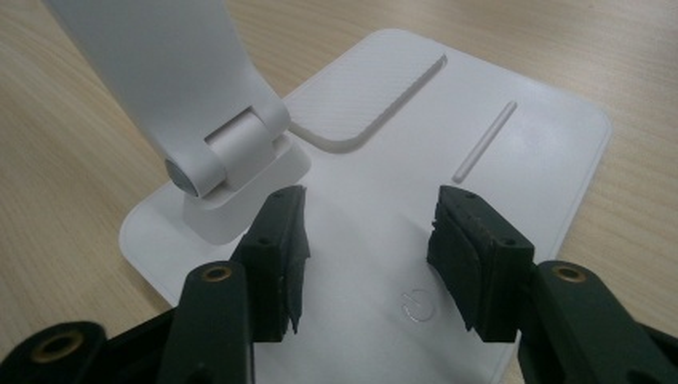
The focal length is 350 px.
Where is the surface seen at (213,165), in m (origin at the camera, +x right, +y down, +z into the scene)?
(-0.035, -0.008, 0.099)

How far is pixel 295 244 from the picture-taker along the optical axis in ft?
0.263

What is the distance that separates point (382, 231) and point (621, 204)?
9.8 centimetres

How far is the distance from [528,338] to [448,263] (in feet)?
0.078

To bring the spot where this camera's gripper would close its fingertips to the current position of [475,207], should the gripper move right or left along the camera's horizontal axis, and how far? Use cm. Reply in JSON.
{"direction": "right", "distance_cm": 2.3}

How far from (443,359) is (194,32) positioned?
10.8 centimetres

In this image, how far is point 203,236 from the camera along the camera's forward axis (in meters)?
0.113

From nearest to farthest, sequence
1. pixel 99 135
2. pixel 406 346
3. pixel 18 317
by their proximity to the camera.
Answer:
pixel 406 346 < pixel 18 317 < pixel 99 135

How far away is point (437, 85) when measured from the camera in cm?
15.9

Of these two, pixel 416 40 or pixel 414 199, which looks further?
pixel 416 40

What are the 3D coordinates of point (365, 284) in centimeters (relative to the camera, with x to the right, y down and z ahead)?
(0.8, 2.7, 10.4)

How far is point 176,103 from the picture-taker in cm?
9.2

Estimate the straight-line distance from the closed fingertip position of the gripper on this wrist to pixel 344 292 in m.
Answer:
0.026

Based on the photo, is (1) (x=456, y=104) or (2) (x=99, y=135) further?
(2) (x=99, y=135)

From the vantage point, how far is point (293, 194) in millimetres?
90

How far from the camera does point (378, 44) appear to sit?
0.577 ft

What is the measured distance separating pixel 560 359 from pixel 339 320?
0.189 feet

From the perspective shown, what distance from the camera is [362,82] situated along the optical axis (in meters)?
0.156

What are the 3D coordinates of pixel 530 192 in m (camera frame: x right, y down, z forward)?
(0.068, 0.000, 0.124)

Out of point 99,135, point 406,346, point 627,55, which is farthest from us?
point 627,55

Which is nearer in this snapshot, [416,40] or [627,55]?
[416,40]

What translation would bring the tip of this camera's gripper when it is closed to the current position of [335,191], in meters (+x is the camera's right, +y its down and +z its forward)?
(-0.010, -0.007, 0.012)

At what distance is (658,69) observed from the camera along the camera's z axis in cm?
18.9

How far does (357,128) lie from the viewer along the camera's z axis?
0.452ft

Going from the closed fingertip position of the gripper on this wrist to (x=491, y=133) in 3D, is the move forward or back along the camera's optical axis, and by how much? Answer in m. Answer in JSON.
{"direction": "forward", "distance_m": 0.028}

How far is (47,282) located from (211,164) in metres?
0.084

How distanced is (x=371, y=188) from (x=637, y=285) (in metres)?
0.094
